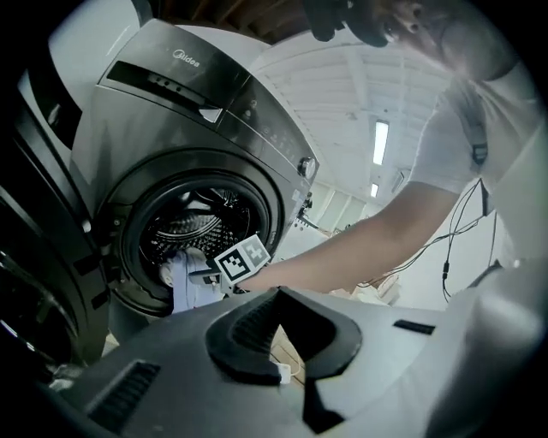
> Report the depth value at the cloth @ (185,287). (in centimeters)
Somewhere near 28.2 cm.
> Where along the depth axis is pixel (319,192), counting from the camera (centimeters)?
578.8 cm from the camera.
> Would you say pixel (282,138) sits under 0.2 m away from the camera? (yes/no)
no
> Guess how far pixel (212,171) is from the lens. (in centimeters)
The camera is 20.7 cm from pixel (212,171).
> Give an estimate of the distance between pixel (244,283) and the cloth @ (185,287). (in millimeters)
It's about 188 mm.
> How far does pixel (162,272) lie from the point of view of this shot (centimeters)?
Close to 26.2 cm.
